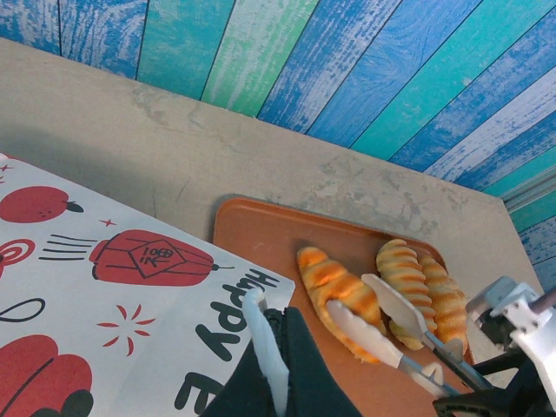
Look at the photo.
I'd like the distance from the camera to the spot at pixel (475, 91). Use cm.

Maybe 54.6 centimetres.

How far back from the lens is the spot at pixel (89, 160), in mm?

The camera is 377 millimetres from the spot at pixel (89, 160).

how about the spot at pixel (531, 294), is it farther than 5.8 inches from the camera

Yes.

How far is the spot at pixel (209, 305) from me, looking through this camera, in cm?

17.0 centimetres from the camera.

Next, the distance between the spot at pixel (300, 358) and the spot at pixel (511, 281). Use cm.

My estimate is 25.0 centimetres.

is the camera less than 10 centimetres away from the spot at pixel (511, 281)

No.

